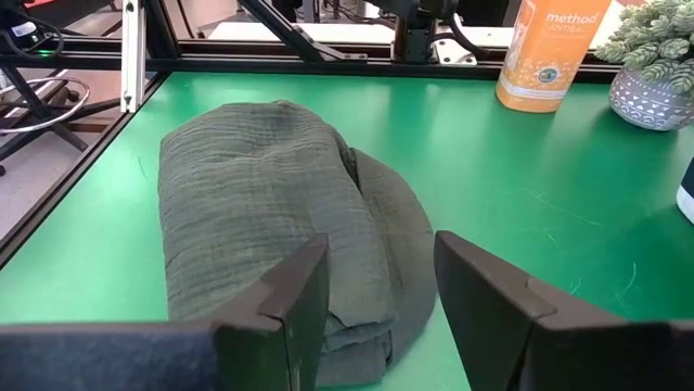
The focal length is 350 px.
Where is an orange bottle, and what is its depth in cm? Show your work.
Position in the image: (548, 54)
Opposite edges: (512, 39), (581, 60)
Apparent span = √((581 − 512)² + (60 − 39)²) = 72 px
Actual span ≈ 7.7 cm
Depth = focal length × actual span / apparent span = 350 × 7.7 / 72 = 37.4 cm
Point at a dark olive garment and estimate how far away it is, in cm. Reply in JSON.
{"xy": [271, 206], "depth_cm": 23.6}
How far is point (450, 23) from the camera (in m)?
0.471
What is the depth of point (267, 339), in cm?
5.1
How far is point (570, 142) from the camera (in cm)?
39.2
